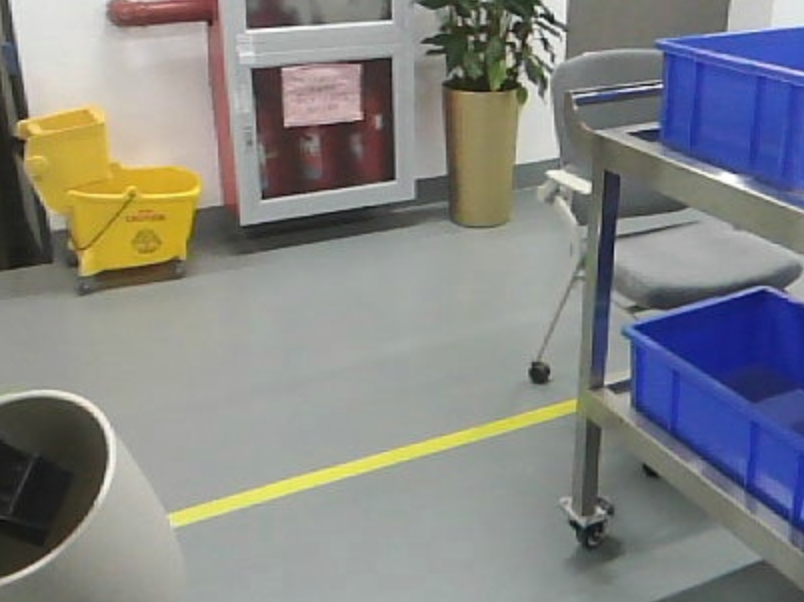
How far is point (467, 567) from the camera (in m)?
1.993
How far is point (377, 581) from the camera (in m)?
1.993
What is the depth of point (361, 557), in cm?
206.6
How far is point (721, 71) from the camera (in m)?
1.549
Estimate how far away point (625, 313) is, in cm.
229.3
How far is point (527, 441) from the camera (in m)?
2.496
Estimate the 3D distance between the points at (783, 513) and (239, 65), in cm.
245.0
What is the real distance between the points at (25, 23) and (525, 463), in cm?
230.5
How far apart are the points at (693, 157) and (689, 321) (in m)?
0.346
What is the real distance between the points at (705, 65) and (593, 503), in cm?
92.6
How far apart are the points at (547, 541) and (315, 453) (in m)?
0.597
